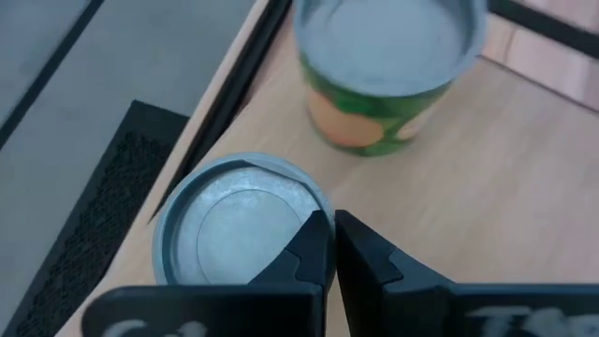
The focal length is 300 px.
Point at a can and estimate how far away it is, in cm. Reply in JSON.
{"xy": [240, 206], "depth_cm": 10.9}
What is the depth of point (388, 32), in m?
0.099
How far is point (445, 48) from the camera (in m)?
0.094
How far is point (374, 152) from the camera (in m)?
0.139
